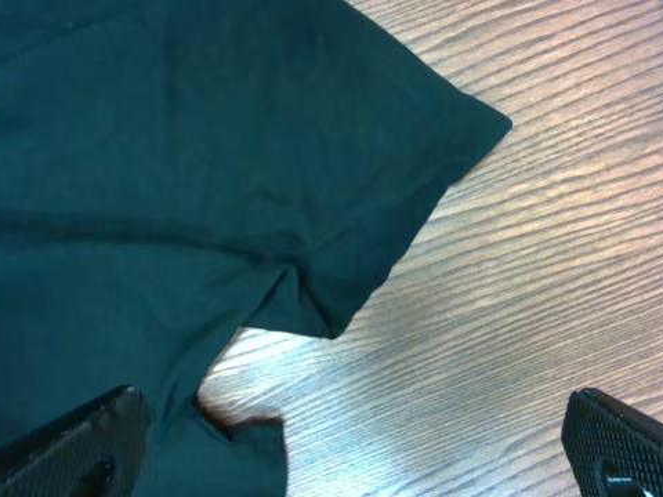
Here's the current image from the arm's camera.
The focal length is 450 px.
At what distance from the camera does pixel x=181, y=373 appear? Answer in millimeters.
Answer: 314
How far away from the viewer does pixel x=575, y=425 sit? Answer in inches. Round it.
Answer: 4
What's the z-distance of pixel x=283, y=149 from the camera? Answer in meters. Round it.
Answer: 0.31
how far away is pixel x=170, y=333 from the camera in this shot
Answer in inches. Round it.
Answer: 12
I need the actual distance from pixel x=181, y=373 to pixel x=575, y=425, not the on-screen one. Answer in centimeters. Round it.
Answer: 28
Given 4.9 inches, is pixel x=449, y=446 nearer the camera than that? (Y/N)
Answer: N.
